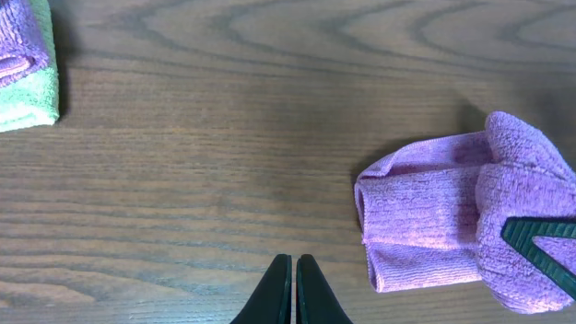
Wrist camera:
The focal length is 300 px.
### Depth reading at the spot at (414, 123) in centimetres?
Approximately 28.5 centimetres.

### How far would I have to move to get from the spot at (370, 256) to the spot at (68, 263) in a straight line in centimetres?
23.9 centimetres

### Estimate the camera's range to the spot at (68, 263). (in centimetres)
I'd estimate 23.4 centimetres.

